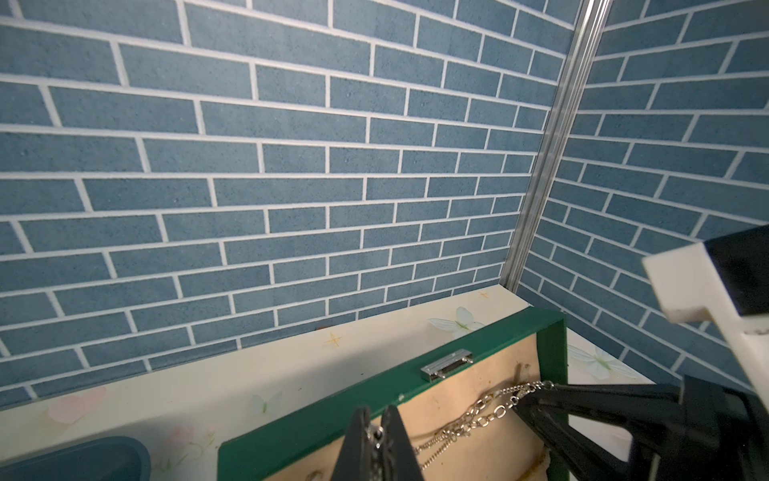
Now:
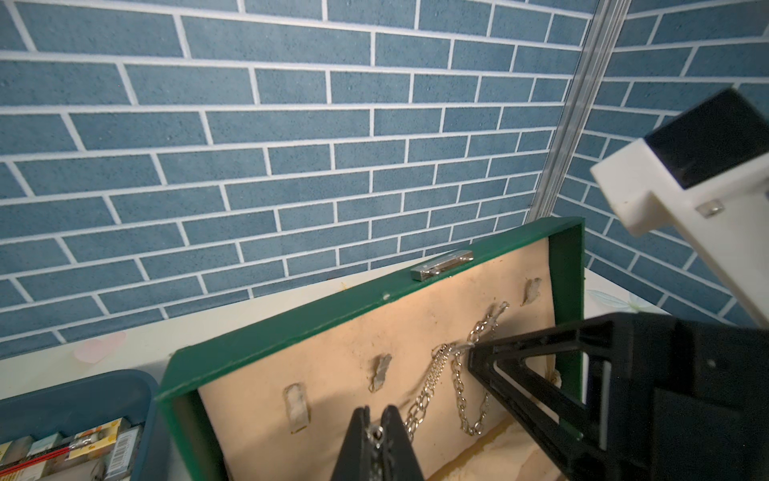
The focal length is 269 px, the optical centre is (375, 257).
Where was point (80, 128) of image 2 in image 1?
[91, 192]
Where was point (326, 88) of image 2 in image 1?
[325, 160]
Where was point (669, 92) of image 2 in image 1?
[615, 175]
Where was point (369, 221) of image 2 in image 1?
[358, 274]
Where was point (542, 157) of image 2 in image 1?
[514, 218]
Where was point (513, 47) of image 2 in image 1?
[487, 130]
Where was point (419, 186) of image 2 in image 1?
[406, 243]
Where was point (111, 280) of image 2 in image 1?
[97, 333]
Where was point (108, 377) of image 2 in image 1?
[93, 444]
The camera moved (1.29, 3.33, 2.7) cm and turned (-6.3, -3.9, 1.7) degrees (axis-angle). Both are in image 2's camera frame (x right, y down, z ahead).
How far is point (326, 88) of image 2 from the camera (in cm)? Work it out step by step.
In image 1: (325, 160)
Lens distortion: small, but non-square pixels can throw off triangulation
Depth by eye ≈ 35.0 cm
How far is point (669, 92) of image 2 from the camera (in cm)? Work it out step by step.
In image 1: (615, 175)
Lens distortion: small, but non-square pixels can throw off triangulation
Depth by eye ≈ 41.3 cm
